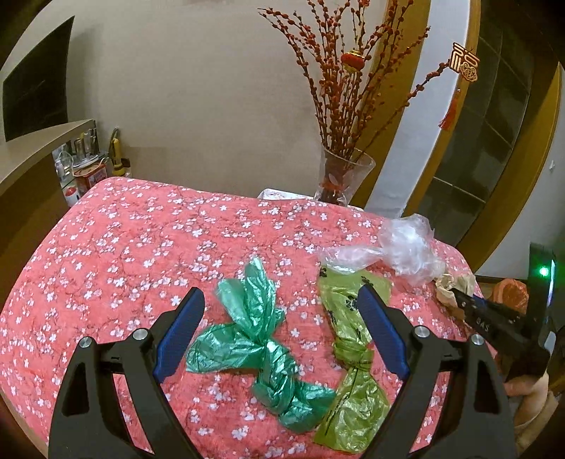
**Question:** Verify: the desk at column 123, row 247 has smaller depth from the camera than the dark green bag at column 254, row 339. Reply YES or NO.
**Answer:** NO.

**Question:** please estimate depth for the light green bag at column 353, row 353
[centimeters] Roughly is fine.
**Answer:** I'd say 15 centimeters.

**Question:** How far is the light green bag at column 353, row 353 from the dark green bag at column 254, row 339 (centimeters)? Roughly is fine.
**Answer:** My estimate is 8 centimeters.

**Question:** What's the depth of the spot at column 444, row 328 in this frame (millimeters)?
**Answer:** It's roughly 190 millimeters from the lens.

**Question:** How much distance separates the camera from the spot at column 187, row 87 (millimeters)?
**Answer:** Maybe 616 millimeters.

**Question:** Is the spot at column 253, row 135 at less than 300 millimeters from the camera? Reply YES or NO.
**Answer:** NO.

